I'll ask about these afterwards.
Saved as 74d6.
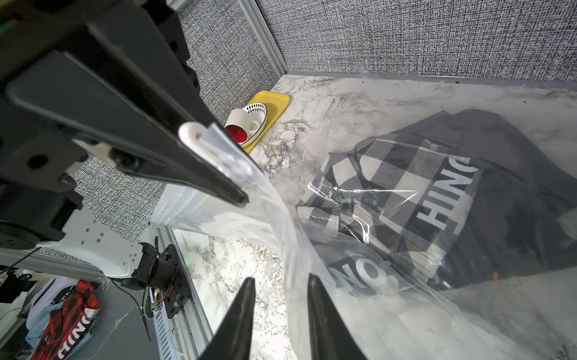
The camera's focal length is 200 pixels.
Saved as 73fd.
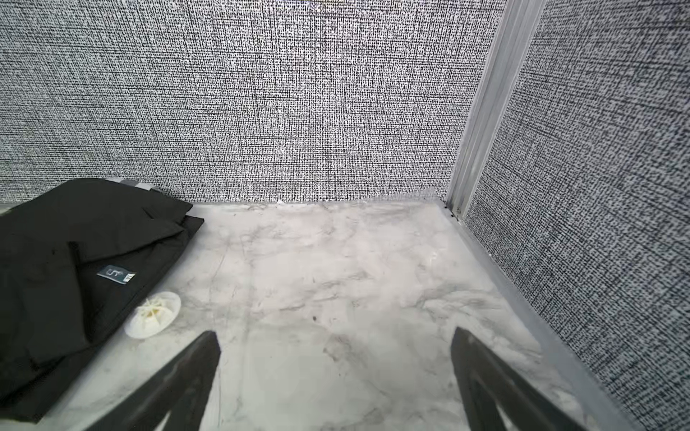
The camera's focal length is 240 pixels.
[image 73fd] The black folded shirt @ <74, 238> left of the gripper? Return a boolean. true
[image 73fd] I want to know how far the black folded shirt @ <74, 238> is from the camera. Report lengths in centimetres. 30.6
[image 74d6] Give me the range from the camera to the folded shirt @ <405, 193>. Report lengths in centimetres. 29.9
